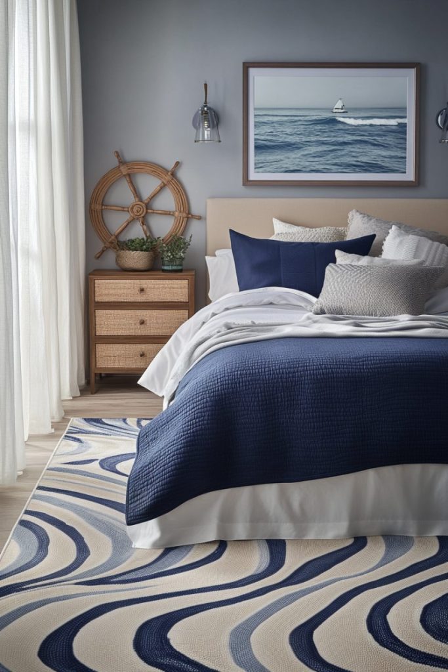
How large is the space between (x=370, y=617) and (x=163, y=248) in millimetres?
3053

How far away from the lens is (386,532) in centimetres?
250

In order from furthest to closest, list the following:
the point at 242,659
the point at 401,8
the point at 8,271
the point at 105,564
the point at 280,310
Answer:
1. the point at 401,8
2. the point at 280,310
3. the point at 8,271
4. the point at 105,564
5. the point at 242,659

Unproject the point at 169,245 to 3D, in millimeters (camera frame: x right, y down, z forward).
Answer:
(-346, -578, 4645)

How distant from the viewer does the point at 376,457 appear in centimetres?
242

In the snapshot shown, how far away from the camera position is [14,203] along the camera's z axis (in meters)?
2.96

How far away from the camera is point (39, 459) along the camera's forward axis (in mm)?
3287

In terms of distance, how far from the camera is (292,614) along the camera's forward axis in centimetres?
201

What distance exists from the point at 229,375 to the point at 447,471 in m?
0.81

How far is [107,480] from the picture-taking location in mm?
3018

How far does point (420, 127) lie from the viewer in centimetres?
473

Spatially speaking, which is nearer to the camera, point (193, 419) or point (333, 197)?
point (193, 419)

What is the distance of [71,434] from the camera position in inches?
143

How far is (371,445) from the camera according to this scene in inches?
95.2

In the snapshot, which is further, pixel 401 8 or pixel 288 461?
pixel 401 8

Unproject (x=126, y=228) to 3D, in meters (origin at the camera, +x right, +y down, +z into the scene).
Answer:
(-0.64, -0.71, 4.80)

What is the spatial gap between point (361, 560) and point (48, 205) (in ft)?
7.91

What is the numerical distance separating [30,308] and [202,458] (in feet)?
5.16

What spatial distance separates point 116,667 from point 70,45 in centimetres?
368

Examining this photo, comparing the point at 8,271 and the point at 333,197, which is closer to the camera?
the point at 8,271

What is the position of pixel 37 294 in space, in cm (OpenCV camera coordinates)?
(-92, -20, 360)

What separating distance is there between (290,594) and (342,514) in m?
0.43

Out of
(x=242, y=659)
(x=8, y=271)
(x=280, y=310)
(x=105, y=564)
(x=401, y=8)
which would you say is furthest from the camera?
(x=401, y=8)
